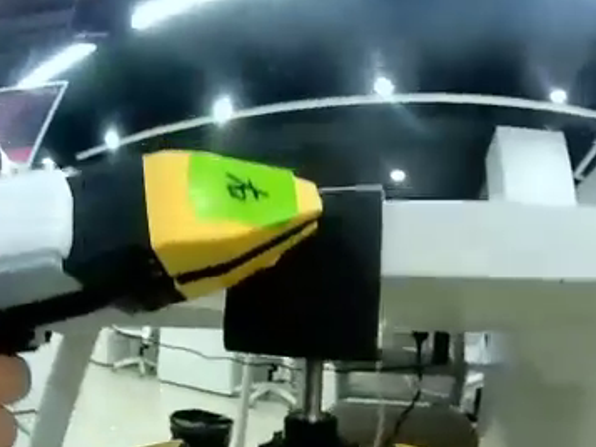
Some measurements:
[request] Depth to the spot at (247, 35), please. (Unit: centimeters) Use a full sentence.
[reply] From the viewpoint of this photo, the spot at (247, 35) is 266.4 cm away.
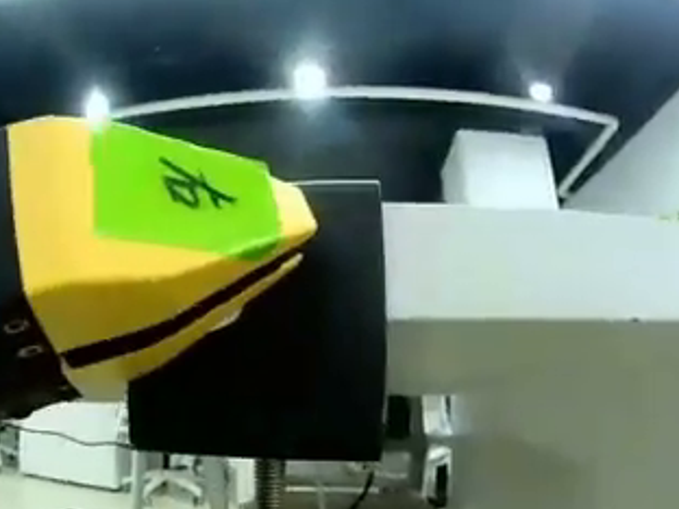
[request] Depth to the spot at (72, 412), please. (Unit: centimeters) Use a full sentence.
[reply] From the viewpoint of this photo, the spot at (72, 412) is 237.1 cm away.
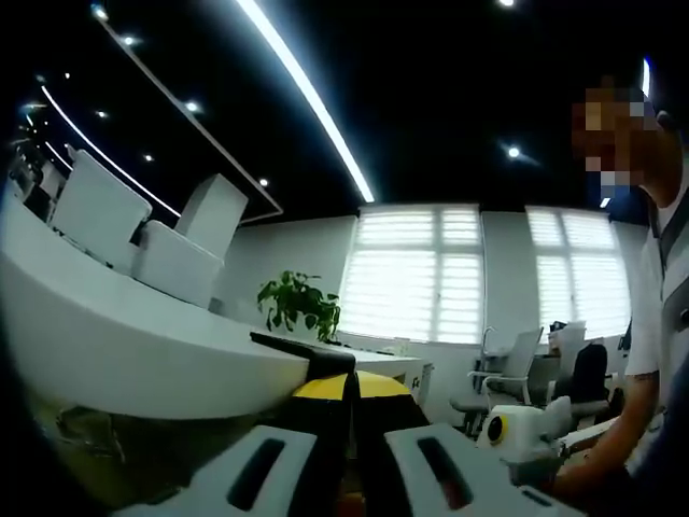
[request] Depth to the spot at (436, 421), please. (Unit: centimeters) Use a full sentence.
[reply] From the viewpoint of this photo, the spot at (436, 421) is 173.9 cm away.
